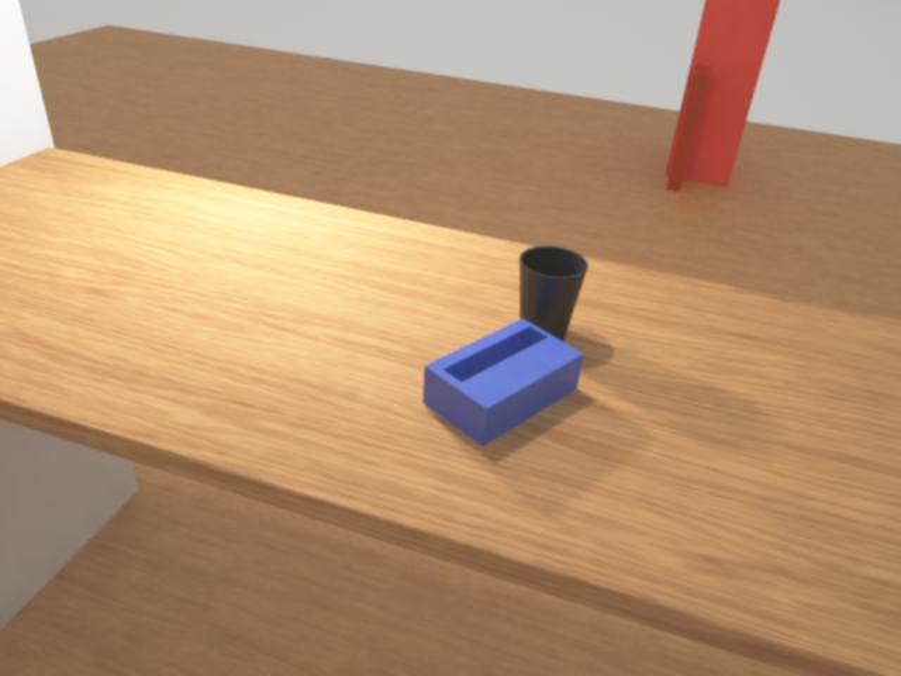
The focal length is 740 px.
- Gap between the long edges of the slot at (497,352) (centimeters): 3
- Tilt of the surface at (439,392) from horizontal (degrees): 90
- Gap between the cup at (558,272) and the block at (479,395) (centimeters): 2
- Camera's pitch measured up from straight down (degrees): 56
